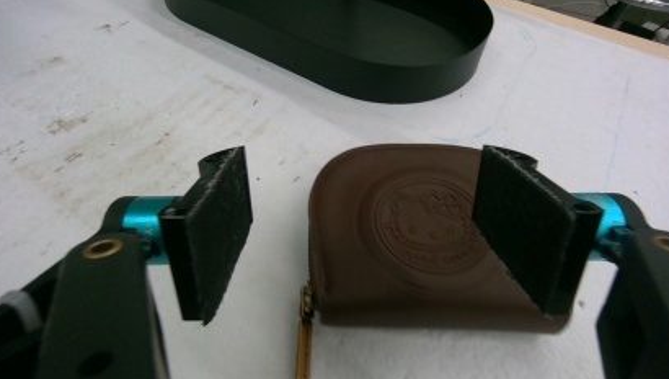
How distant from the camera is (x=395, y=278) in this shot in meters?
0.14

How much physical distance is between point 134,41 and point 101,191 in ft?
0.49

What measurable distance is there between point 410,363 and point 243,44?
0.24 metres

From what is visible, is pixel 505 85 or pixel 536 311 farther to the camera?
pixel 505 85

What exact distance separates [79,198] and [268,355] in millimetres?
129

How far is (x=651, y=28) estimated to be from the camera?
4.936 ft

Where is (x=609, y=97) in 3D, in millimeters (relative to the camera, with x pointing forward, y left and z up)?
(262, -205, 69)

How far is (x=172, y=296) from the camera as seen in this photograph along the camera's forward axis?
15.0 centimetres

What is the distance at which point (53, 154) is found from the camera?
0.651ft

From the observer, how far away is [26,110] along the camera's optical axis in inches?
8.65

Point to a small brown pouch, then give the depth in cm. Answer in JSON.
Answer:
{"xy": [413, 239], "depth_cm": 14.8}

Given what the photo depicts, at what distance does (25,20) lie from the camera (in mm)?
288

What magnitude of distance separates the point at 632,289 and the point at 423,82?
188 mm

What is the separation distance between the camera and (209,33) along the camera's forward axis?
281mm

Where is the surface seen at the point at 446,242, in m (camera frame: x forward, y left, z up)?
(0.148, -0.047, -0.022)

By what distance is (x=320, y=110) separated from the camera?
0.763 feet

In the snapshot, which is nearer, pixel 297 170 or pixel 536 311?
pixel 536 311
